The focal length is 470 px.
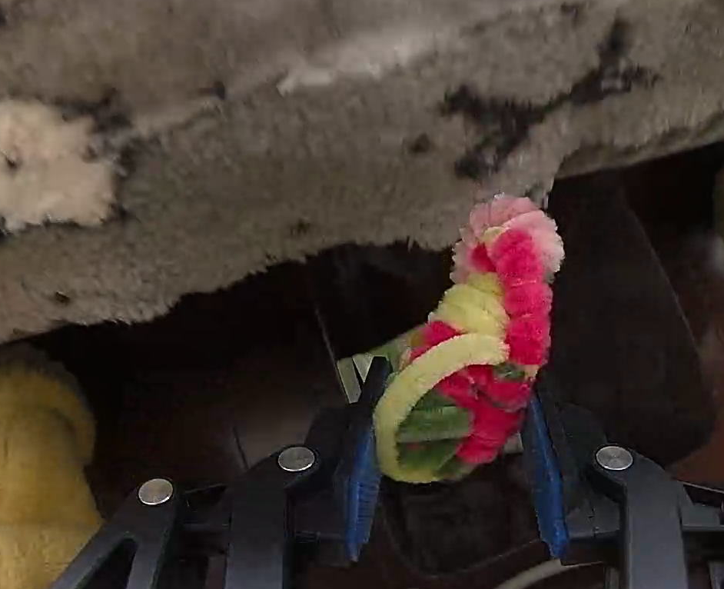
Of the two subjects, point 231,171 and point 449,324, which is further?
point 231,171

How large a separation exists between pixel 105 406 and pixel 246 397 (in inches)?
5.45

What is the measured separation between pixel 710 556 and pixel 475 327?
0.227 ft

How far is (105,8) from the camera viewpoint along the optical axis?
7.7cm

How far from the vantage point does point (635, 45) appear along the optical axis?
0.415 ft

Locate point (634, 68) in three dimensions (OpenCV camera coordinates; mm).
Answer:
(97, -82, 137)

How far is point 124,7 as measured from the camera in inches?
3.08

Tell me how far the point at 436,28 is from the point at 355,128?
0.125ft

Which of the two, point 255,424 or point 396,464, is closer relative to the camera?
point 396,464

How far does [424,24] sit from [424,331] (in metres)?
0.077

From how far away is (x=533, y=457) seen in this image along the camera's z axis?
0.292ft

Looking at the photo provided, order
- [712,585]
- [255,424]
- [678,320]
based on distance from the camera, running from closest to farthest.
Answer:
[712,585], [678,320], [255,424]

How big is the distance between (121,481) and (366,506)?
388 millimetres

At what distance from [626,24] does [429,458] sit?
142mm

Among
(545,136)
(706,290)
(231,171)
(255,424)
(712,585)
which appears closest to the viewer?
(712,585)

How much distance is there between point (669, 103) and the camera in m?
0.161

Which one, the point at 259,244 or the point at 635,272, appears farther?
the point at 635,272

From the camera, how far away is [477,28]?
0.362 feet

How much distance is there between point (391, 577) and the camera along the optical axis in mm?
367

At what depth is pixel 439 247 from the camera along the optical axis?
0.194m

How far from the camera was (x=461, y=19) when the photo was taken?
0.106 m

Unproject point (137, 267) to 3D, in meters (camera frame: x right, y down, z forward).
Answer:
(-0.081, -0.008, 0.157)

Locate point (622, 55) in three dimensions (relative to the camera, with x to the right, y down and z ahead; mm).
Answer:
(87, -82, 130)
